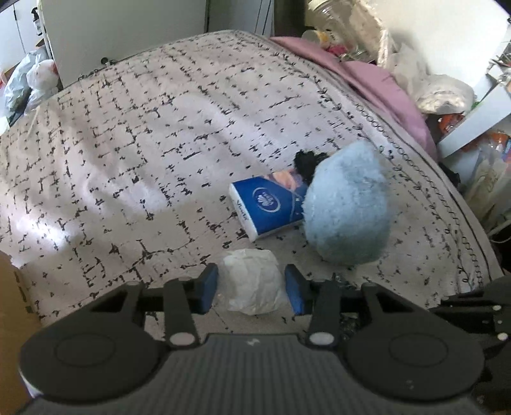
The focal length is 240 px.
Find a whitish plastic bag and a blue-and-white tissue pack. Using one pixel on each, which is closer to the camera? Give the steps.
Whitish plastic bag: at (252, 286), depth ≈ 13.7 cm
Blue-and-white tissue pack: at (268, 202), depth ≈ 19.7 cm
Compare the depths: 13.7 < 19.7
Closer to the camera: whitish plastic bag
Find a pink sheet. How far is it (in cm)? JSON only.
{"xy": [373, 81], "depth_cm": 36.4}
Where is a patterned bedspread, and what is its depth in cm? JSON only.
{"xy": [116, 177], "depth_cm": 21.3}
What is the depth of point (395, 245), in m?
0.216
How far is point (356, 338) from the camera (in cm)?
5.6
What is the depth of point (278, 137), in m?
0.261
